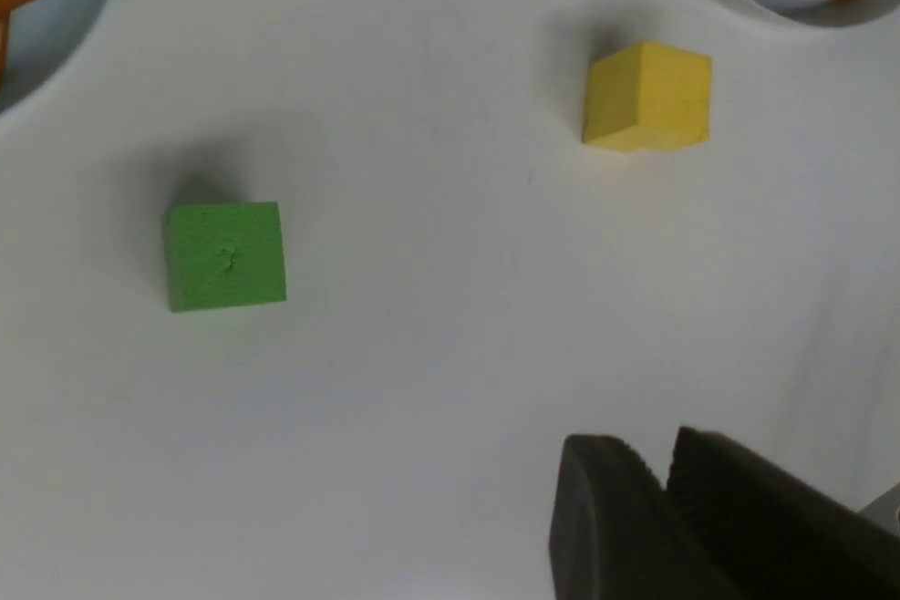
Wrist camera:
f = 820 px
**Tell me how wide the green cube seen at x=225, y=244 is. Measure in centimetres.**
About 3.8 centimetres, judging by the image.

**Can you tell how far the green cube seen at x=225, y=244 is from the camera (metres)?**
I'd estimate 0.263 metres.

